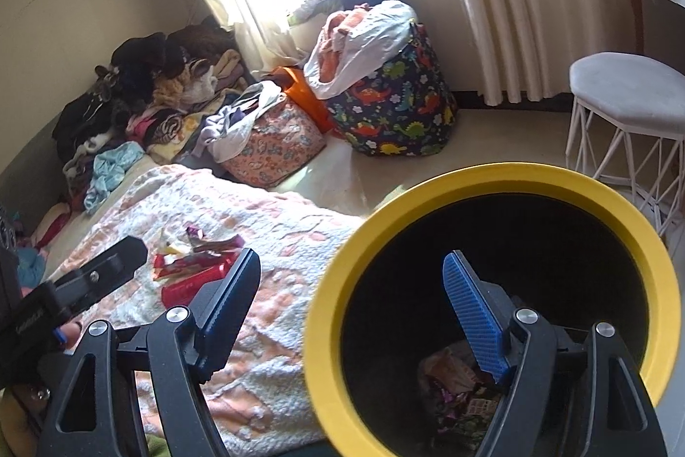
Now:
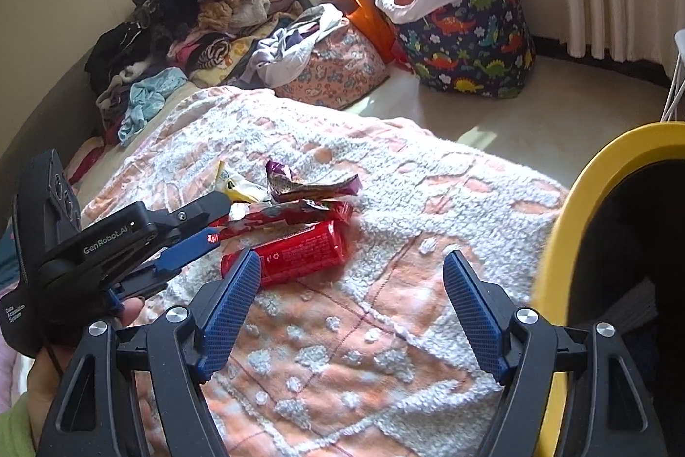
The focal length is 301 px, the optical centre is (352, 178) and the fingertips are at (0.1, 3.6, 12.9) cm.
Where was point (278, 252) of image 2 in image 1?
[191, 283]
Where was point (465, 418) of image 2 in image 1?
[297, 384]
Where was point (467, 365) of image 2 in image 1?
[295, 347]
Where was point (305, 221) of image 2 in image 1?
[210, 264]
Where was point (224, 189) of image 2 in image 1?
[164, 246]
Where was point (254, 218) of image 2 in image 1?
[180, 263]
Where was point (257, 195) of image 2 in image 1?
[184, 249]
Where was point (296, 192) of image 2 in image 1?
[204, 246]
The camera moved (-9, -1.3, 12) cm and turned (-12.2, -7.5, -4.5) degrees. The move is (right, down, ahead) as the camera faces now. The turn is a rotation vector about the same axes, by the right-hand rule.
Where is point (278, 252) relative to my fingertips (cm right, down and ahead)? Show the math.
Same point in image 1: (191, 283)
Lens distortion: too large to triangulate
Depth by eye ≈ 19.5 cm
Right of the camera ≈ -5.0 cm
Down from the camera ≈ 5.0 cm
From the fingertips = (right, down, depth) − fingertips = (-5.0, 5.0, 19.5) − (0.1, 3.6, 12.9) = (-5.1, 1.4, 6.6) cm
Between the fingers? no
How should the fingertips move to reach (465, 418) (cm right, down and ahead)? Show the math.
Same point in image 1: (297, 384)
Lens distortion: too large to triangulate
Depth by eye ≈ 11.7 cm
Right of the camera ≈ 6.2 cm
Down from the camera ≈ 13.3 cm
From the fingertips = (right, down, depth) − fingertips = (6.2, 13.3, 11.7) − (0.1, 3.6, 12.9) = (6.1, 9.7, -1.2) cm
Between the fingers? no
